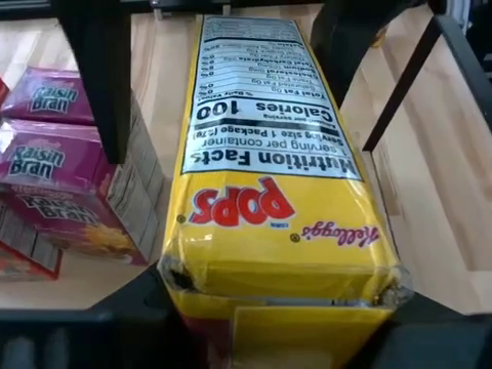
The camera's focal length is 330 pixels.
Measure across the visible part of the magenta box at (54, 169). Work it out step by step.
True span: about 12.9 cm
Endpoints: (0, 126), (151, 247)
Span in pixels = sqrt((151 - 0)^2 + (247 - 126)^2) = 193 px
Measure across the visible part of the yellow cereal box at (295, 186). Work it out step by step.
True span: about 4.1 cm
Endpoints: (172, 186), (369, 186)
Span in pixels = 369 - 172 = 197 px
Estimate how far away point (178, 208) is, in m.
0.063
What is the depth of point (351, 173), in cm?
7.1
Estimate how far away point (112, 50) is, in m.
0.125
